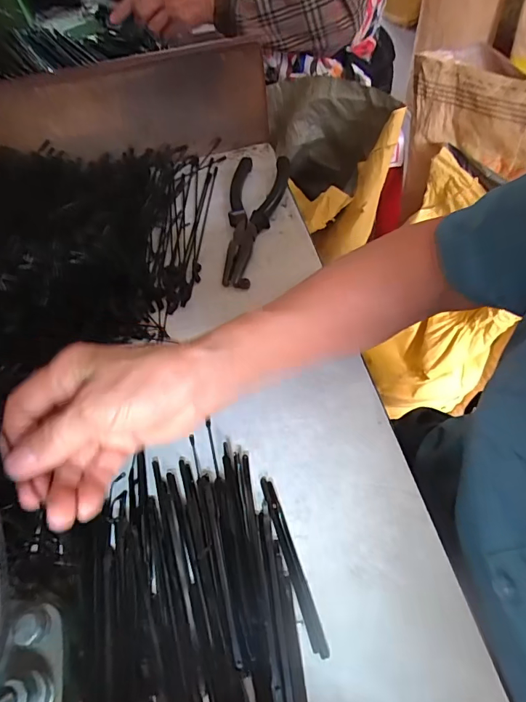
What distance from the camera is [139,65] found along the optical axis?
426 mm

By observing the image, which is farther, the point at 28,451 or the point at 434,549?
the point at 434,549

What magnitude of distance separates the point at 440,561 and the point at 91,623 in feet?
0.68

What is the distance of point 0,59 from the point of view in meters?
0.61

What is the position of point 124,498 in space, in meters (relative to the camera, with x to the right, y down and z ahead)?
(-0.094, 0.100, 0.306)

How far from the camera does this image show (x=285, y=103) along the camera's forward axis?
2.215 feet

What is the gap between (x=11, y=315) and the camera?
1.132ft

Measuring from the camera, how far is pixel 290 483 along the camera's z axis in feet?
0.98

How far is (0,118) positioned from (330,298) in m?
0.42

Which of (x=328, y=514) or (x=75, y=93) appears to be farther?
(x=75, y=93)

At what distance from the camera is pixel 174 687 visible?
0.24 m

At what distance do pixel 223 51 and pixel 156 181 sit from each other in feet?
0.50

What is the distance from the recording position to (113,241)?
401 mm

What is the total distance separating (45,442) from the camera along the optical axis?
0.23 m

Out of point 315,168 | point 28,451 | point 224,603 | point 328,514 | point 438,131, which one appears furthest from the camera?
point 438,131

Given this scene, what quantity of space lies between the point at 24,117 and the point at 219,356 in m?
0.40

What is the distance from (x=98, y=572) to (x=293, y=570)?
121mm

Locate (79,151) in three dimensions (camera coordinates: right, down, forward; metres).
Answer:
(-0.209, -0.228, 0.489)

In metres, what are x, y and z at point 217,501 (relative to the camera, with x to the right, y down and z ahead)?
(-0.029, 0.098, 0.292)

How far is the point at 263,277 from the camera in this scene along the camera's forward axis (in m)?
0.40

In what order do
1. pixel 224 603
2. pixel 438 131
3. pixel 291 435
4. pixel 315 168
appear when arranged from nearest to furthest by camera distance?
pixel 224 603
pixel 291 435
pixel 315 168
pixel 438 131

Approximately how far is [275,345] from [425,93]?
0.83m

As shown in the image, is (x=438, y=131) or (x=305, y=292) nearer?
(x=305, y=292)
